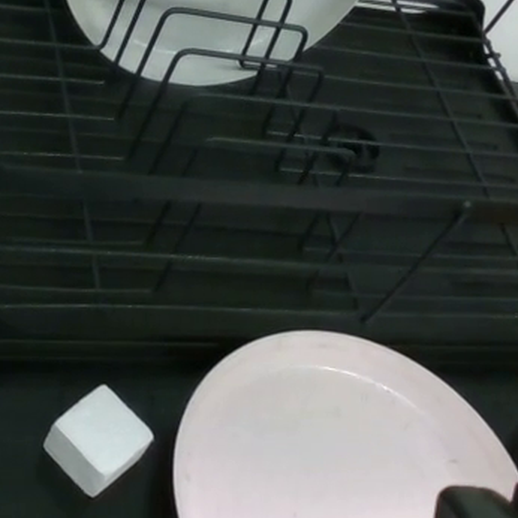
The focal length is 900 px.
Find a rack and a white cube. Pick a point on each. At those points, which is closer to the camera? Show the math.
Rack: pixel (54, 220), depth ≈ 50.7 cm
White cube: pixel (98, 439), depth ≈ 41.0 cm
Comparison: 41.0 < 50.7
Closer to the camera: white cube
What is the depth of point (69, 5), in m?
0.557
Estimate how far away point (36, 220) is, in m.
0.503
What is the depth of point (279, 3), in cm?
57.6
